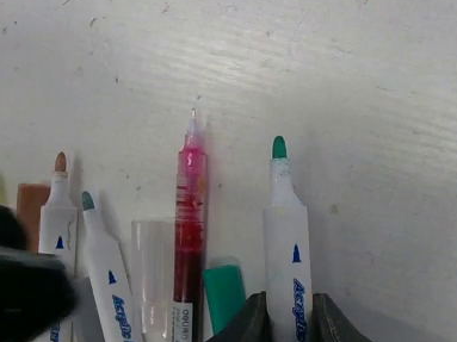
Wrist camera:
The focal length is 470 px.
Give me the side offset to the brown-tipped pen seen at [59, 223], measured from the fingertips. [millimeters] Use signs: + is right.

-87

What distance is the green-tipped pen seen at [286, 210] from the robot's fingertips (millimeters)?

31

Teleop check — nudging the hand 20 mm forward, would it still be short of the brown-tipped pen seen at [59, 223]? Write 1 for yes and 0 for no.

1

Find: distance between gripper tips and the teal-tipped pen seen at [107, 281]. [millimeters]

72

